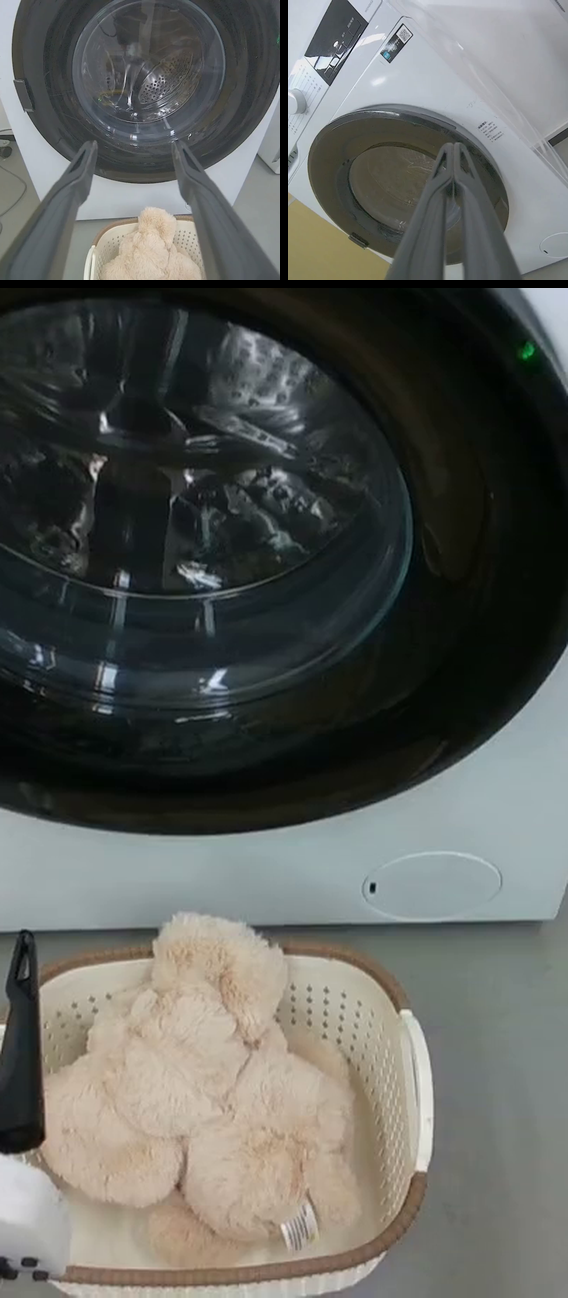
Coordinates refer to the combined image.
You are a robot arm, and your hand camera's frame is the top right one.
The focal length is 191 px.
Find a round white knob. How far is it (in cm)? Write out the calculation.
Position in the image: (293, 102)
Endpoints: (292, 90), (295, 114)
Size in the image = √((295 - 292)² + (114 - 90)²) = 24 px
Physical size ≈ 5.6 cm
Distance from the camera = focal length × physical size / size in the image = 191 × 5.6 / 24 = 44.6 cm
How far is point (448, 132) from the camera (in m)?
0.34
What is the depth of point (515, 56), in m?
0.75
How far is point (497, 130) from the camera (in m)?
0.37
